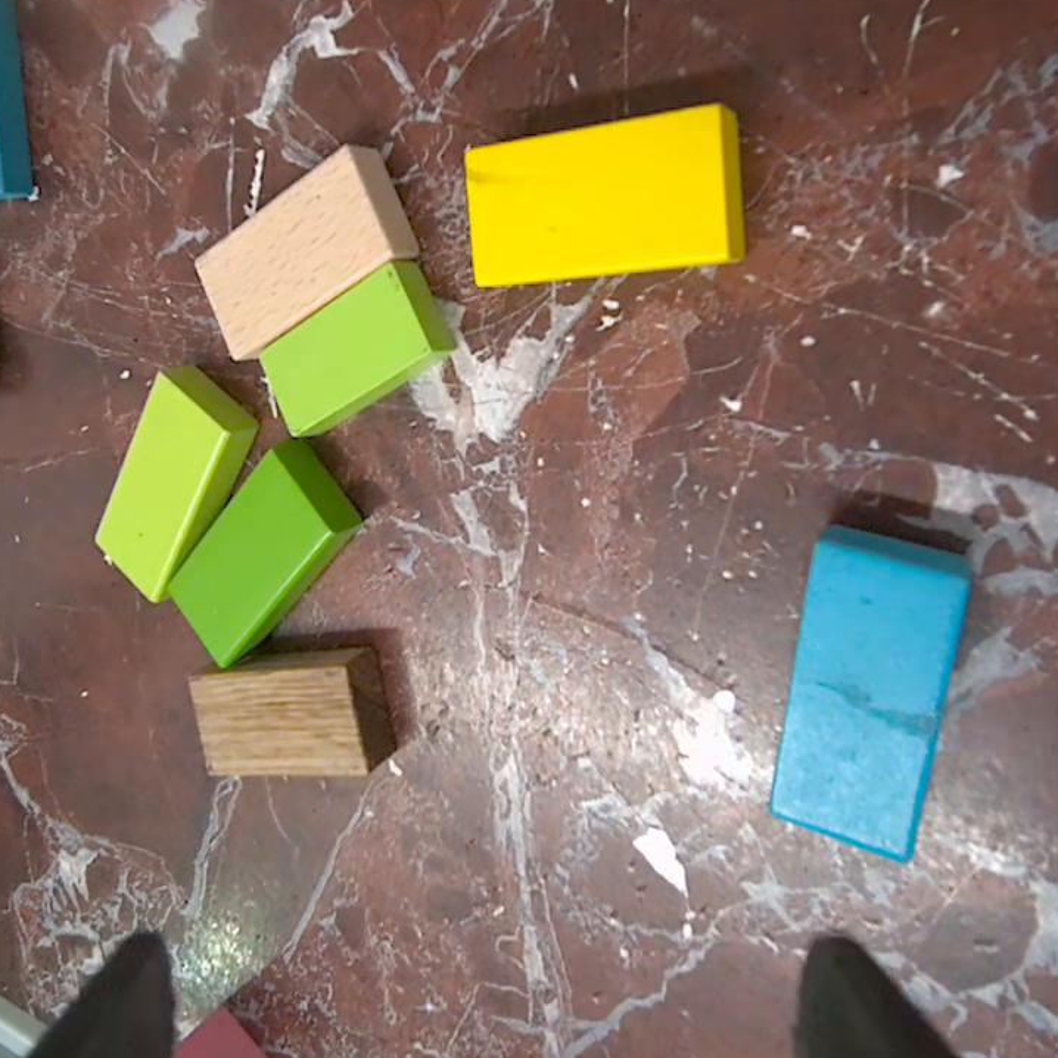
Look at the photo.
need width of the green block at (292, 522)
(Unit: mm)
I'd say 32 mm.
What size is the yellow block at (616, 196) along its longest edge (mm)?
It measures roughly 62 mm.
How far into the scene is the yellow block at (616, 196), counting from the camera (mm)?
The depth is 217 mm.
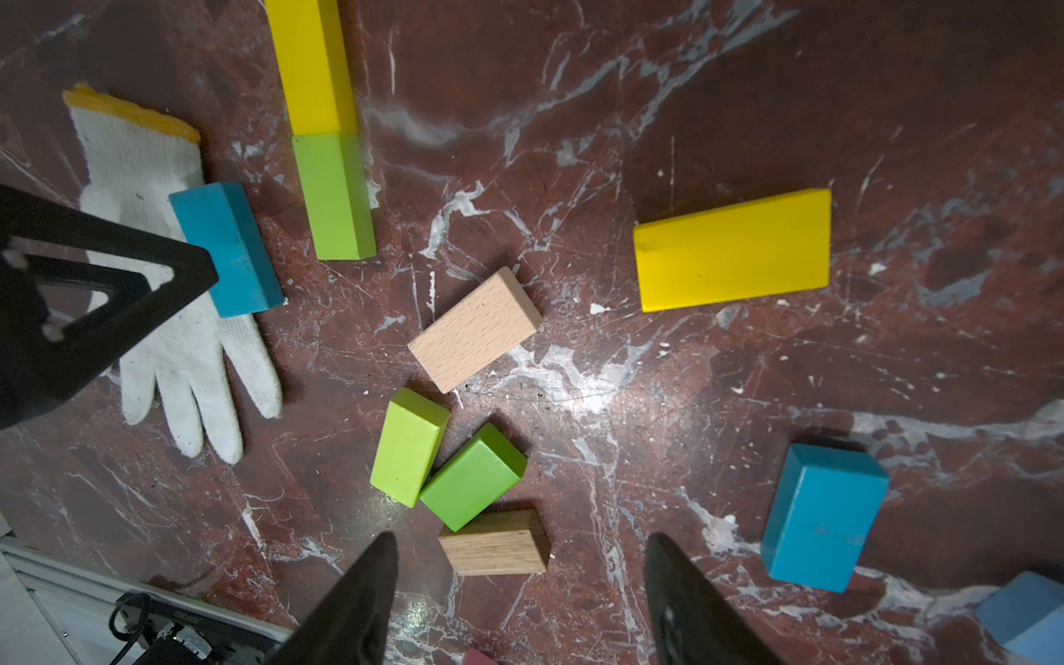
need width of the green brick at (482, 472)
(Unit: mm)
I'd say 30 mm.
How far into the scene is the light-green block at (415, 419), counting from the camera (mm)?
The depth is 193 mm.
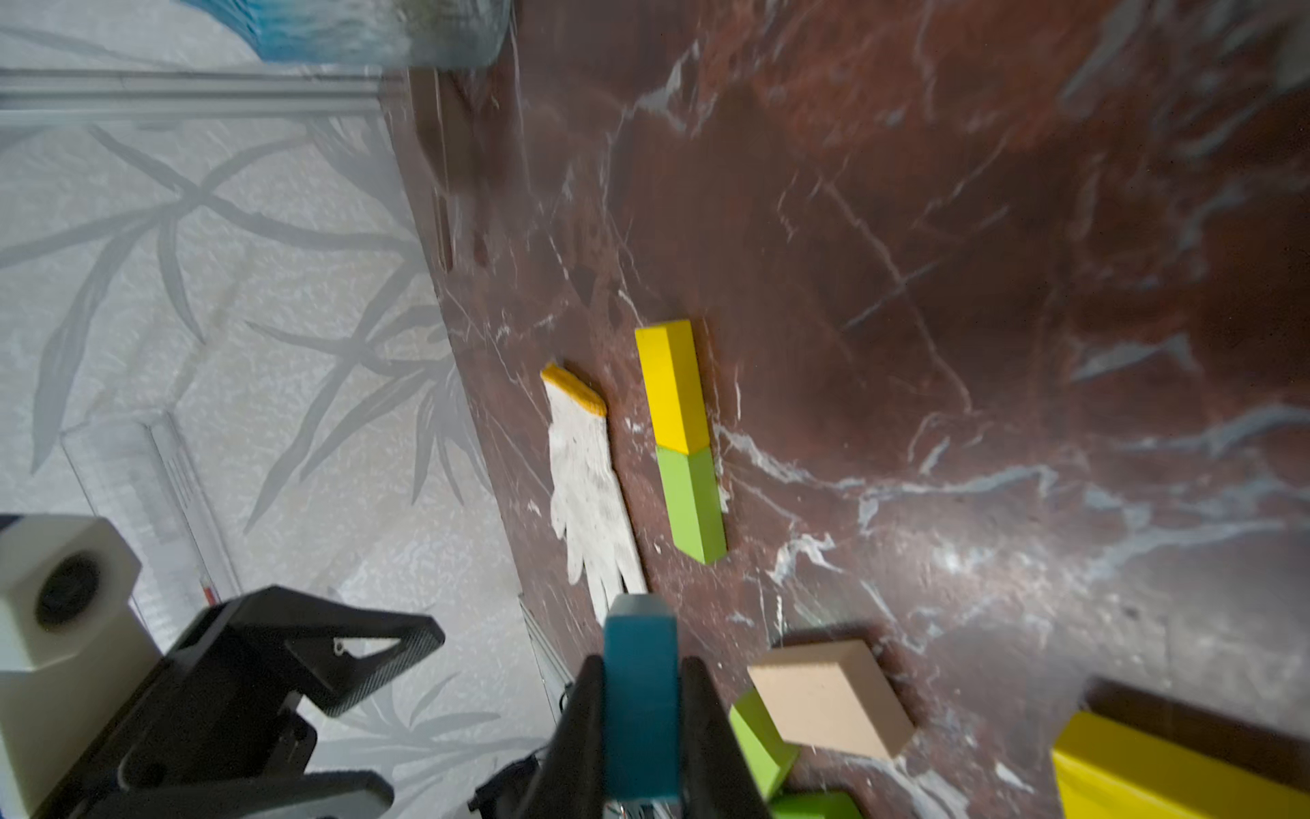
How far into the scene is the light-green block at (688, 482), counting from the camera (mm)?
The depth is 196 mm.
